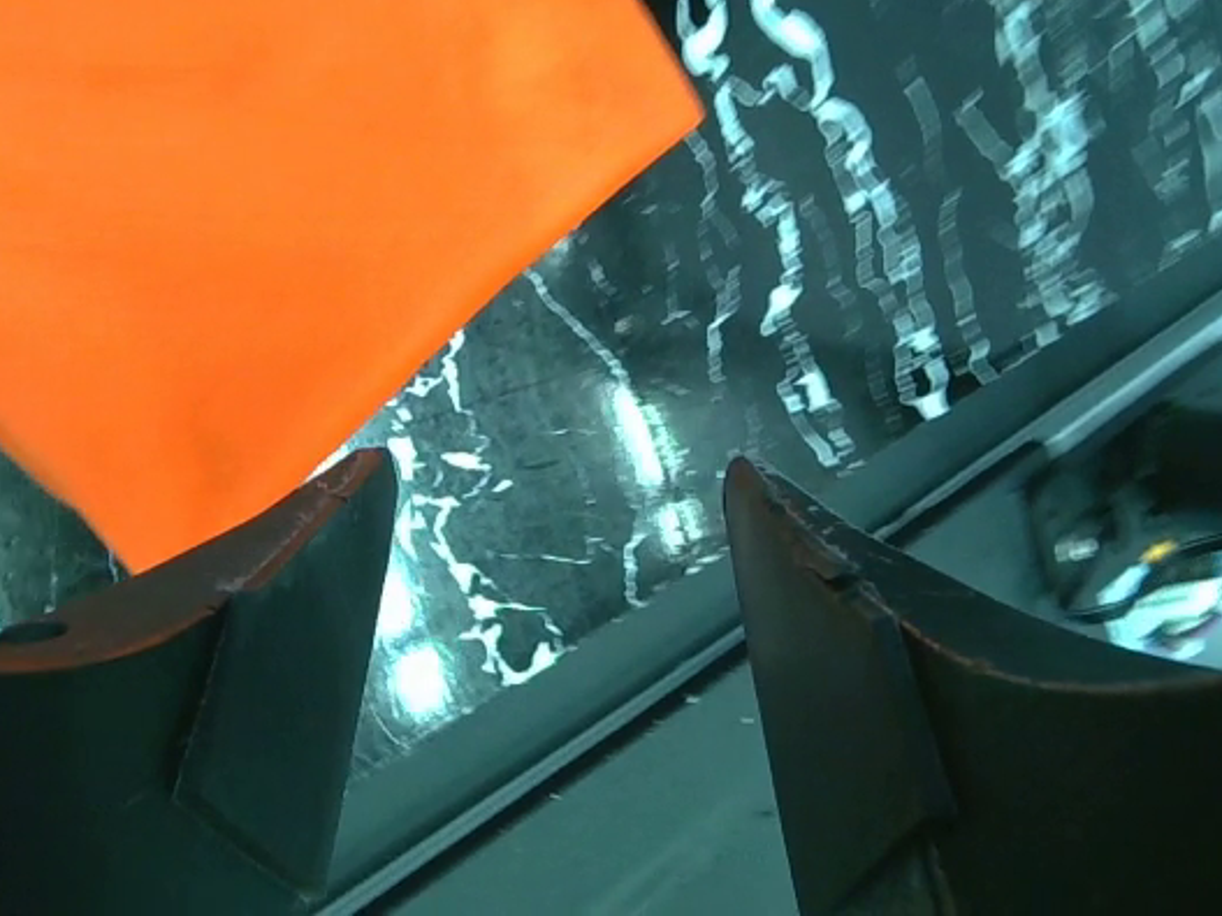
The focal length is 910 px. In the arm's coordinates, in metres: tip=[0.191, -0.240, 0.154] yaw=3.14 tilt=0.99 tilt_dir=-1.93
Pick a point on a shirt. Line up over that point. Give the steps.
Shirt: pixel (223, 128)
Going straight down, the gripper lands at: (340, 442)
Gap right in the image: about -0.040 m
Gap up in the image: about 0.082 m
Image right, in the arm's axes = (cos(yaw), sin(yaw)) = (cos(3.14), sin(3.14)) = (-1.000, 0.002)
Image up, in the arm's axes = (-sin(yaw), cos(yaw)) = (-0.002, -1.000)
Move = gap right * image right + gap up * image up = -0.040 * (-1.000, 0.002) + 0.082 * (-0.002, -1.000) = (0.040, -0.082) m
New position = tip + move = (0.191, -0.240) + (0.040, -0.082) = (0.231, -0.322) m
Length of the move = sqrt(0.040^2 + (-0.082)^2) = 0.091 m
Lined up before moving (within 0.02 m)? 0.091 >= 0.02, so no
